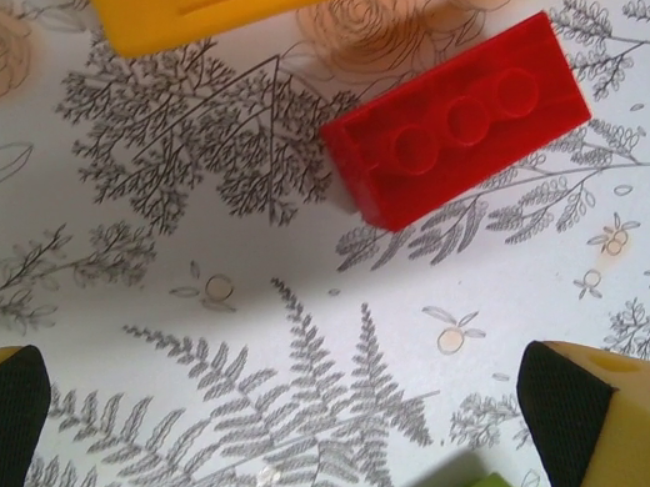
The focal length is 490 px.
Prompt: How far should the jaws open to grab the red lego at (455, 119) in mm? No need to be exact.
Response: approx. 31 millimetres

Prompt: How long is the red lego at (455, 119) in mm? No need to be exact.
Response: approx. 66 millimetres

